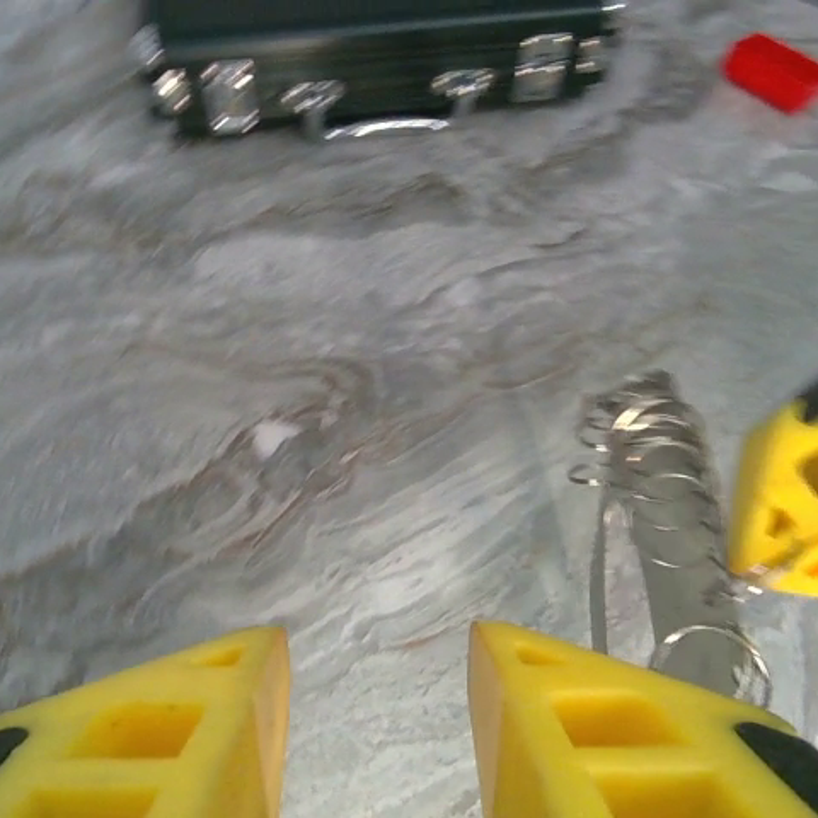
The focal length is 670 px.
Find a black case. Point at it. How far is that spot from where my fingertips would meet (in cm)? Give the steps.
Where the fingertips would meet: at (375, 661), depth ≈ 9.3 cm
Black case: at (375, 53), depth ≈ 39.5 cm
Ahead = object depth − fingertip depth = 39.5 − 9.3 = 30.2 cm
Right of the fingertips ≈ 0.4 cm
Down from the fingertips ≈ -24.7 cm
Total distance = √(ahead² + right² + down²) = √(30.2² + 0.4² + (-24.7)²) = 39.0 cm
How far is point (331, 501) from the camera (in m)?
0.294
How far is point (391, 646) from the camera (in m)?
0.260
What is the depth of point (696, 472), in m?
0.161
